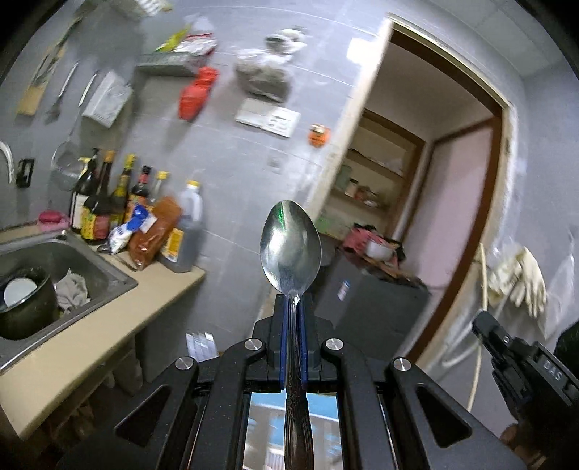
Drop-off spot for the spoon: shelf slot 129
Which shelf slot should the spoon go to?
Shelf slot 129
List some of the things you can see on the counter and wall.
Bottles, a sink, hanging utensils, a red item, plastic bags
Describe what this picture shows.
A shiny metal spoon stands upright in front of dark gripper parts in a tiled kitchen with a sink, bottles and a doorway.
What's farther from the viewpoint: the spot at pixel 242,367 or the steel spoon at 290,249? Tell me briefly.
the steel spoon at 290,249
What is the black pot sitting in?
The black pot is sitting in the metal sink.
